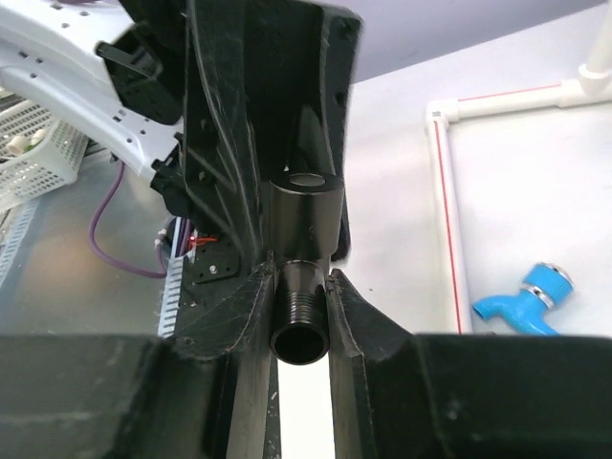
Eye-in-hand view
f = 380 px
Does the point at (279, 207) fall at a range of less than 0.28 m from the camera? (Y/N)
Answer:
Y
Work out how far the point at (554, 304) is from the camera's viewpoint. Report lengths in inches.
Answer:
13.8 in
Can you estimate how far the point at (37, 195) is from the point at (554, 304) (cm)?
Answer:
90.3 cm
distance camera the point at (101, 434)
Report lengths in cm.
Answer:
3.1 cm
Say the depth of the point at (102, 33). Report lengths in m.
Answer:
0.297 m
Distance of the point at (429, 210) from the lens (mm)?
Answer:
473 mm
